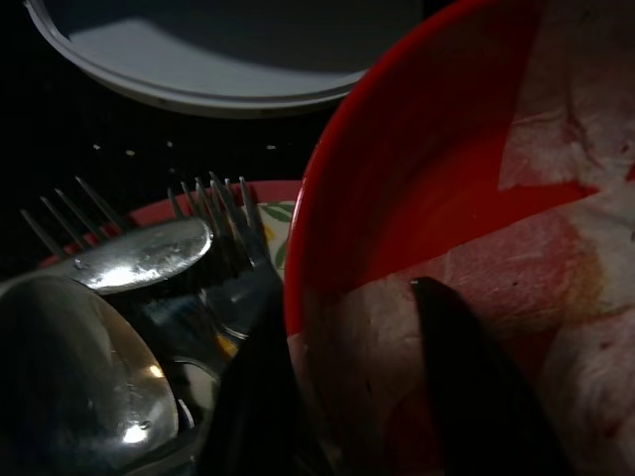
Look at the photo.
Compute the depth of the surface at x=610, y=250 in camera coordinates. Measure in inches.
4 in

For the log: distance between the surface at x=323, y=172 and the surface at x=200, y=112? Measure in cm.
13 cm

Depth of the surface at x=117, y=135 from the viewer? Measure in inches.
7 in

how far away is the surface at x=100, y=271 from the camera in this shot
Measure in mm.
124 mm

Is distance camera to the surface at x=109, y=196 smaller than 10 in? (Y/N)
Y

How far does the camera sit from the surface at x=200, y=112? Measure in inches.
8 in

